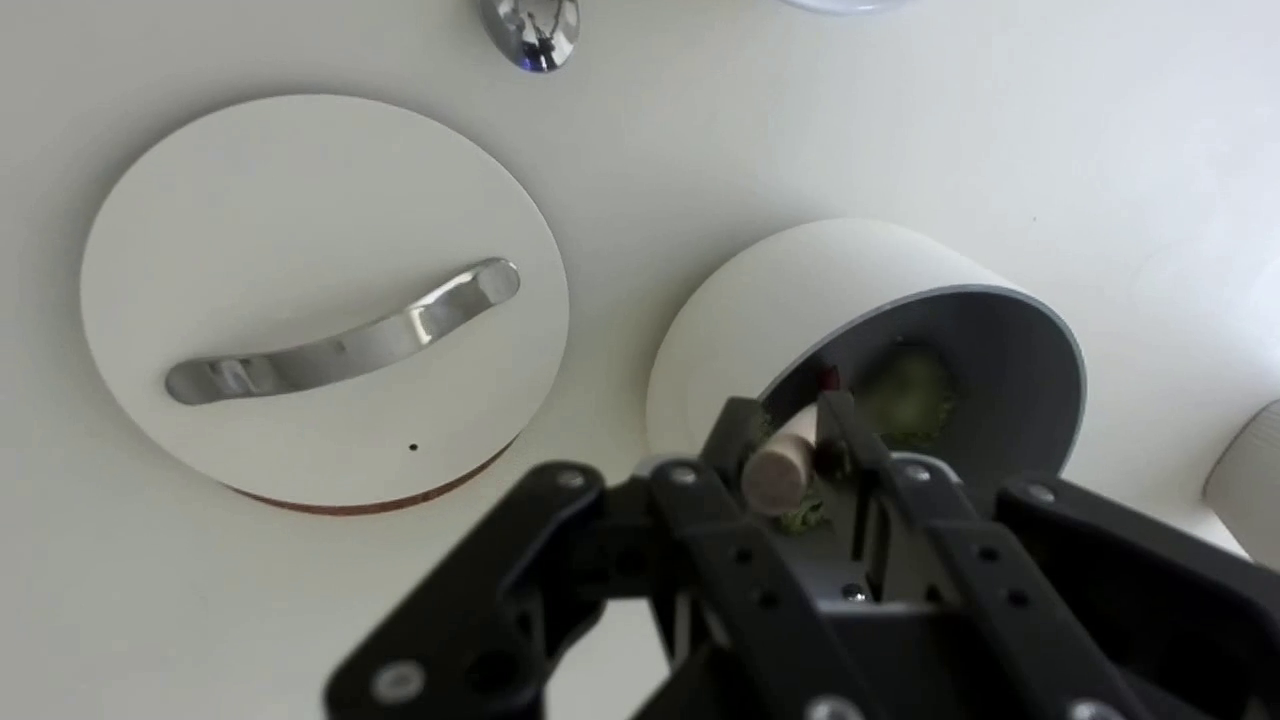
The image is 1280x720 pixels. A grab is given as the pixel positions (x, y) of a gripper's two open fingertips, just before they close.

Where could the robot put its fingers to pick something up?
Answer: [[322, 273], [356, 391]]

